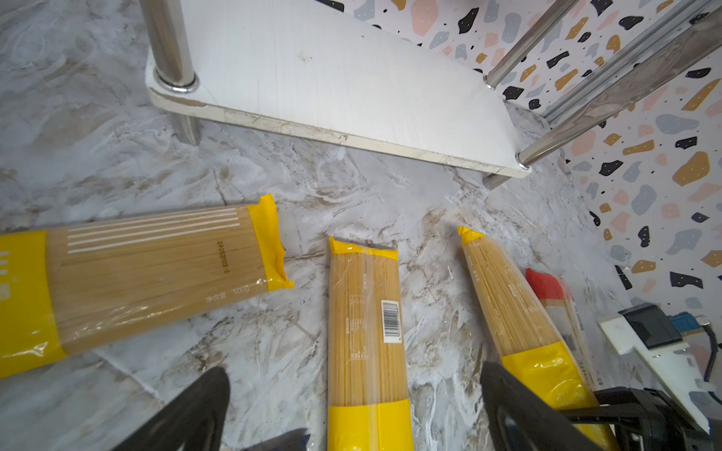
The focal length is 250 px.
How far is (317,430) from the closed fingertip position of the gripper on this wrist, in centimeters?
16.6

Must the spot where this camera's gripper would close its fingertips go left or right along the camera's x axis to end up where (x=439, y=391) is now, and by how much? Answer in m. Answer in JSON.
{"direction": "right", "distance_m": 0.091}

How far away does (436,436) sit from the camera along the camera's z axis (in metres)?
0.26

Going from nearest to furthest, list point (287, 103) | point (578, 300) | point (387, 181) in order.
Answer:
point (287, 103)
point (387, 181)
point (578, 300)

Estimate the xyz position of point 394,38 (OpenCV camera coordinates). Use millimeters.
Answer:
(56, -273, 372)

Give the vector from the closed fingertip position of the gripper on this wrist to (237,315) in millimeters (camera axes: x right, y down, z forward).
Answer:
(-104, 13, 129)

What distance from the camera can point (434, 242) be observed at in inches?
13.83

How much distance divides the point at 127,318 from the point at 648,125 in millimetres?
949

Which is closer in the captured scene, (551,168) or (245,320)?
(245,320)

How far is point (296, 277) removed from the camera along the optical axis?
0.843 ft

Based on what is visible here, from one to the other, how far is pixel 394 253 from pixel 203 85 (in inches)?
9.22

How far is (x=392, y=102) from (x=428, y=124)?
2.20 inches

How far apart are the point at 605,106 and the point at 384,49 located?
11.29 inches

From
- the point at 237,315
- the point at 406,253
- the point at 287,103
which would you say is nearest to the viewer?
the point at 237,315

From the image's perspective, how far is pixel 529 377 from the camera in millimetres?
273

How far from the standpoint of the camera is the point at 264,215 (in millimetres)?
243

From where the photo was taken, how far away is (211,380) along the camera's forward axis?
8.2 centimetres

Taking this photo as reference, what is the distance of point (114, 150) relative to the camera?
0.23 m

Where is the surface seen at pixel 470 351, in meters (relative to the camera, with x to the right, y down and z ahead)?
(0.140, 0.131, 0.312)

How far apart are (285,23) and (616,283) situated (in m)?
0.74

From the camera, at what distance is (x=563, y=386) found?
0.27m

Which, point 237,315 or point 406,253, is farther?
point 406,253

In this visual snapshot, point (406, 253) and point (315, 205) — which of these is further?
point (406, 253)

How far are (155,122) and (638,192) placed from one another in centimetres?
90.2

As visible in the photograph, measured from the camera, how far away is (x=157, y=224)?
19.9 centimetres

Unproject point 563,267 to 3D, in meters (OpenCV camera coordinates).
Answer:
(0.382, 0.052, 0.466)

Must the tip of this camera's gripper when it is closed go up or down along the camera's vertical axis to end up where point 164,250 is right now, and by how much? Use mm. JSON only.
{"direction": "up", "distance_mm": 41}
